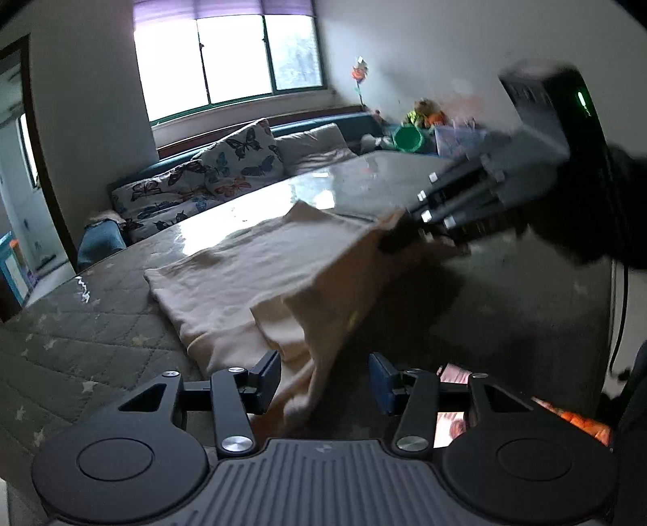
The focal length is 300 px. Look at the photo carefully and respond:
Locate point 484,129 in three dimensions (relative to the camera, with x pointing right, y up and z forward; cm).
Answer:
(120.0, 117.4, 181.3)

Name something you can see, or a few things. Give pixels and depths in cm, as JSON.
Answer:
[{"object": "quilted star-print tabletop", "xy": [93, 324], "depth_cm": 30.7}]

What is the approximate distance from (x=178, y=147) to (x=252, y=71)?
4.061 ft

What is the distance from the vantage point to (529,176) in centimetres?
15.7

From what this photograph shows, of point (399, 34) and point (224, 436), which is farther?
point (399, 34)

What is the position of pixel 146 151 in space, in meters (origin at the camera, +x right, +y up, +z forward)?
(-1.152, 0.867, 1.557)

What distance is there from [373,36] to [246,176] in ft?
6.172

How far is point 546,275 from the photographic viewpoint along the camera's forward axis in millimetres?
275

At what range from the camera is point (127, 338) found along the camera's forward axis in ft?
0.915

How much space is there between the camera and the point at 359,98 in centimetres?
257.6

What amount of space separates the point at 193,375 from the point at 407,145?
7.816 ft

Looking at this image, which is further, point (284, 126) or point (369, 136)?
point (369, 136)

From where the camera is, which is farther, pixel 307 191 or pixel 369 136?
pixel 369 136

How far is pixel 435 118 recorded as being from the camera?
6.661ft

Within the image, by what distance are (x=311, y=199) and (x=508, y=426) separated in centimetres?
53.7

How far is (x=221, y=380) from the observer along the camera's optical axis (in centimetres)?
9.4

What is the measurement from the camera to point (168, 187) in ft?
5.009

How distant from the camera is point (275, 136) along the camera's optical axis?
1.996m
